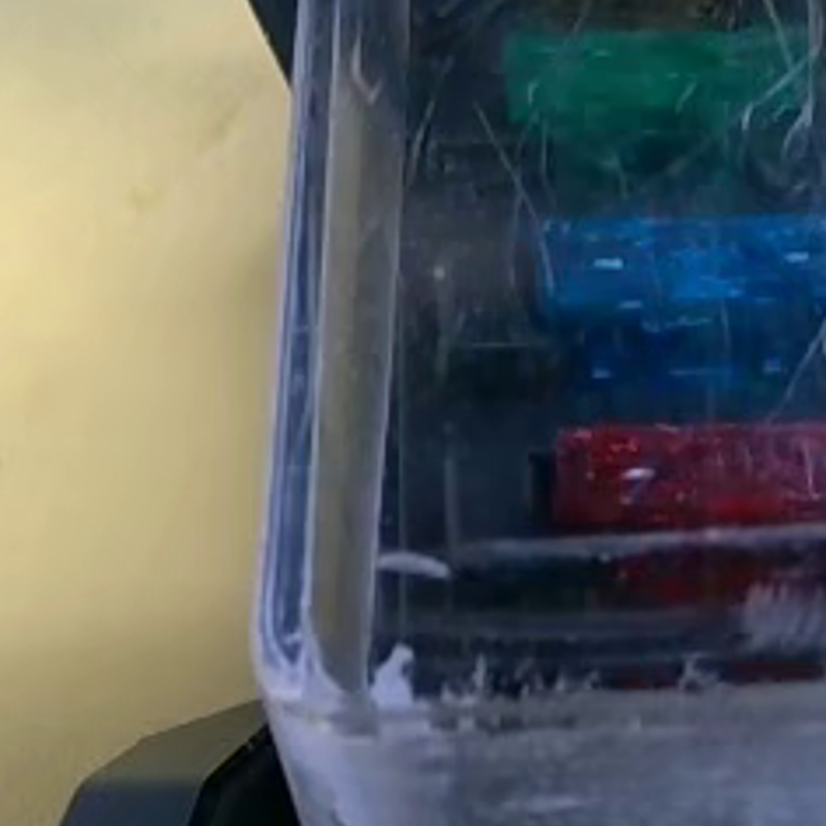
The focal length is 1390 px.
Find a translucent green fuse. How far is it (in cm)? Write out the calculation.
Pixel: (635, 106)
Endpoints: (509, 106), (807, 98)
Size in the image = √((807 − 509)² + (106 − 98)²) = 298 px
True size ≈ 1.7 cm
Depth = focal length × true size / size in the image = 1390 × 1.7 / 298 = 7.9 cm
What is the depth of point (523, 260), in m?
0.07
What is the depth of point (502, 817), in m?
0.06
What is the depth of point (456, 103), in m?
0.08
